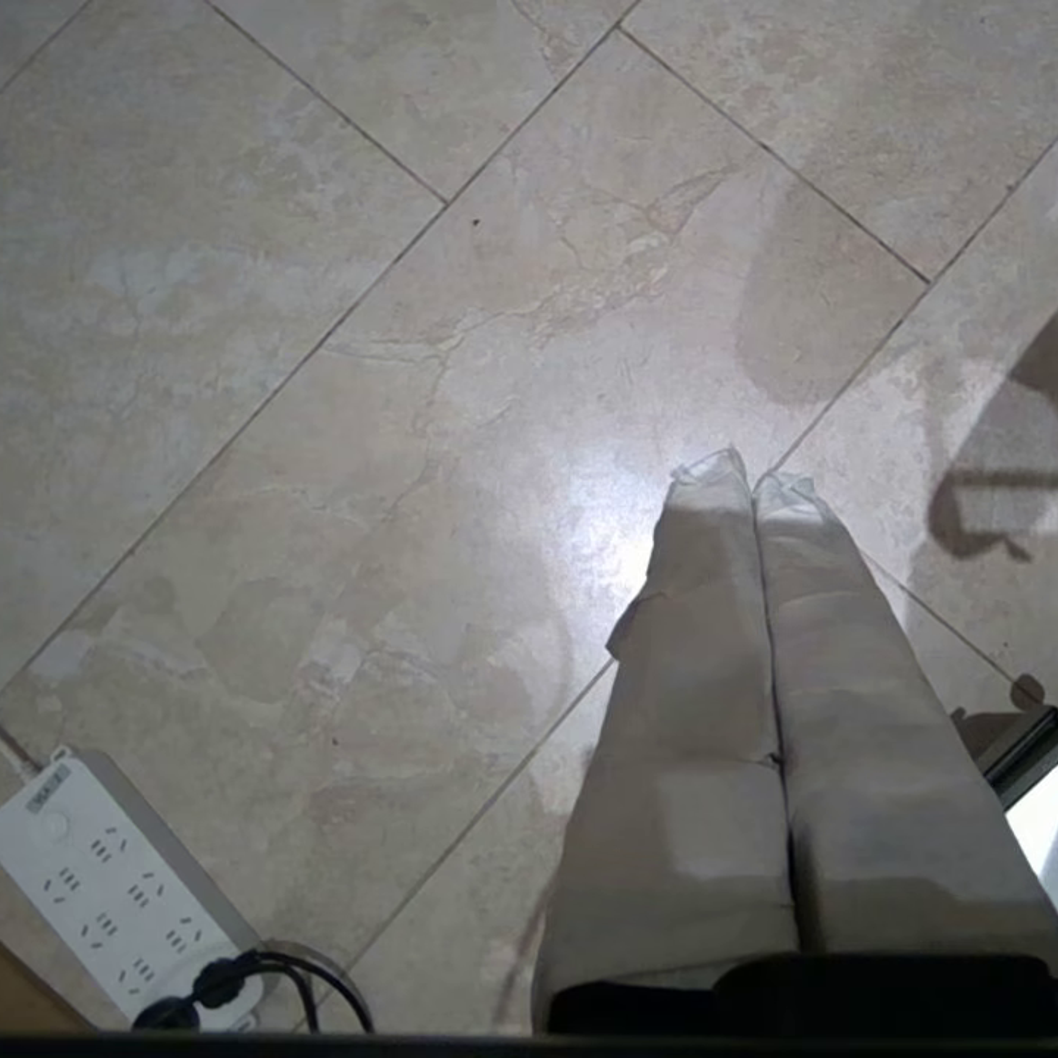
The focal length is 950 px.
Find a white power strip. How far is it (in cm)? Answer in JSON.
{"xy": [109, 876], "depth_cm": 69.9}
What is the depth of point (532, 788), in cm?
72.7
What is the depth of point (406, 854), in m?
0.721
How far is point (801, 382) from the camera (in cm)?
75.6
